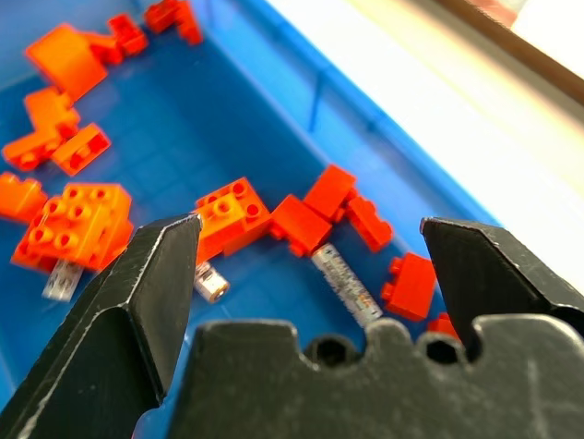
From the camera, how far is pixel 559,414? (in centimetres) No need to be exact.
4 centimetres, roughly.
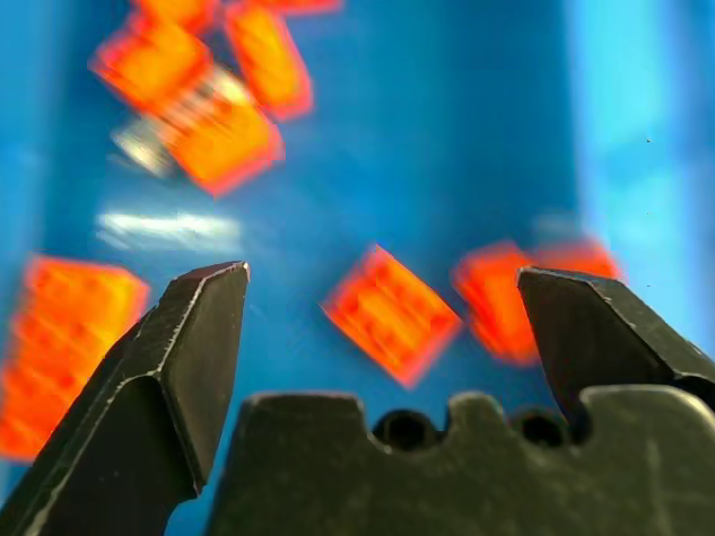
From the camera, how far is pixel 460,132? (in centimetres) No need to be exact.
18 centimetres, roughly.
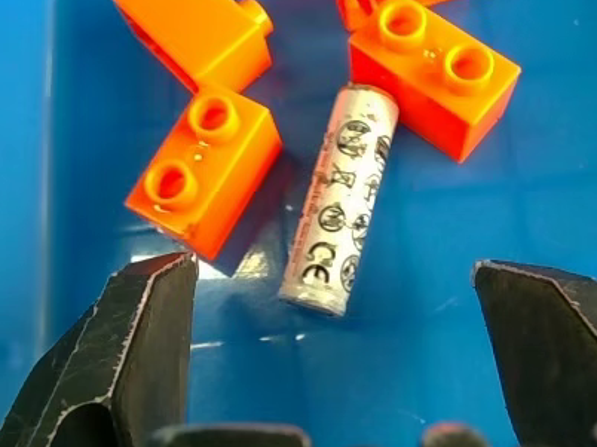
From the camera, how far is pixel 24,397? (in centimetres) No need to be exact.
6 centimetres, roughly.
